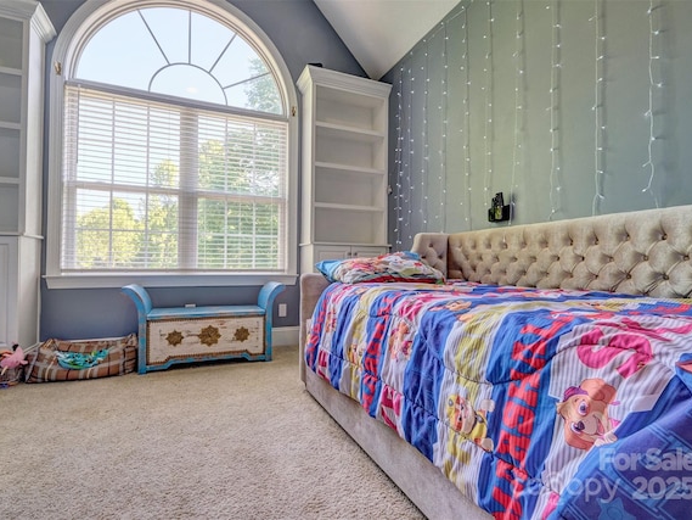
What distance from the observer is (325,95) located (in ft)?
10.9

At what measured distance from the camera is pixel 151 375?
230 centimetres

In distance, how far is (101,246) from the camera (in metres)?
2.68

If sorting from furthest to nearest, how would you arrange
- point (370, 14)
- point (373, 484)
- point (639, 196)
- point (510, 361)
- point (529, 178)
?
point (370, 14), point (529, 178), point (639, 196), point (373, 484), point (510, 361)

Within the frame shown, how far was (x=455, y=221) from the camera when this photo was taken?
2.58 m

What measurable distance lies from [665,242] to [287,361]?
231cm

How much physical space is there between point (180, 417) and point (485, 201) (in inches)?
85.8

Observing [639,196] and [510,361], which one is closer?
[510,361]

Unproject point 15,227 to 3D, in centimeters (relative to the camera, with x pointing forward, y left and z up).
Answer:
(221, 218, 22)

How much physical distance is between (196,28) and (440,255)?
286 centimetres

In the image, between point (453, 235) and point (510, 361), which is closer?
point (510, 361)

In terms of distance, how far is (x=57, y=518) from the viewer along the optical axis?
38.4 inches

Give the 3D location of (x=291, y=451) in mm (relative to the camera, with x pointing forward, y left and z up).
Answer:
(1354, 216, -749)

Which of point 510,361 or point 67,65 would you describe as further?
point 67,65

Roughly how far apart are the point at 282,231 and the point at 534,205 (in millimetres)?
2118

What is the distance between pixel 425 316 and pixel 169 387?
177 cm

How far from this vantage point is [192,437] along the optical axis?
1.46 m

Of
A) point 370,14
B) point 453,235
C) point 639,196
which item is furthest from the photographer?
point 370,14

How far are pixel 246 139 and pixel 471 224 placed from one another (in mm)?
2108

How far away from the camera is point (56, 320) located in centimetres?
252

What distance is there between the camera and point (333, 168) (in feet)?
10.8

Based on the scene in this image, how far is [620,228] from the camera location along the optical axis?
5.06 feet

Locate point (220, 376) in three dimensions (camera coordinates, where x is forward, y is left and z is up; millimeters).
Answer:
(2289, 838, -779)
